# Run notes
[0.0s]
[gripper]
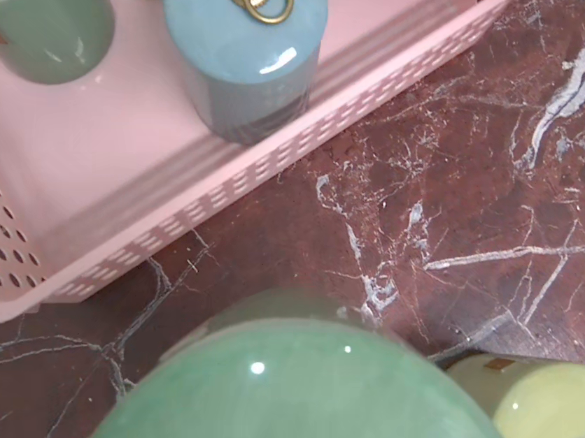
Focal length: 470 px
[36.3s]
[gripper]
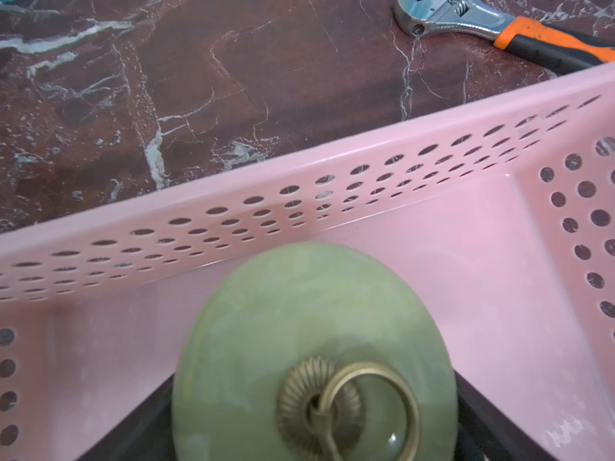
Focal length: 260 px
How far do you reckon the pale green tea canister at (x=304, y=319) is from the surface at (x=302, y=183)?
Roughly 2.0 inches.
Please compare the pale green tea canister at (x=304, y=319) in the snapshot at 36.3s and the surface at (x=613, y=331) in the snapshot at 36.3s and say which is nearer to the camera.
The pale green tea canister at (x=304, y=319) in the snapshot at 36.3s, it seems.
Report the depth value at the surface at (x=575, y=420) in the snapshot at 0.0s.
The depth is 7.7 inches.
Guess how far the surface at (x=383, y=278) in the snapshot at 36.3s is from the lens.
Approximately 3.0 inches.
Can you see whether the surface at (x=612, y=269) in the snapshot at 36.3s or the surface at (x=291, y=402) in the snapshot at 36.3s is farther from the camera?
Probably the surface at (x=612, y=269) in the snapshot at 36.3s.
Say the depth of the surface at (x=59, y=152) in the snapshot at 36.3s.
7.3 inches or so.
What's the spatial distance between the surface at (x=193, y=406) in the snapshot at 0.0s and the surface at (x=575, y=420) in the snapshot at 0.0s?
It comes to 7.6 inches.
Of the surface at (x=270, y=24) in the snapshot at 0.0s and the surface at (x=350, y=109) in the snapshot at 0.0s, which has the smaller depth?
The surface at (x=270, y=24) in the snapshot at 0.0s is nearer.
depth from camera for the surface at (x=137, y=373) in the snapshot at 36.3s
Looks like 6.0 inches.
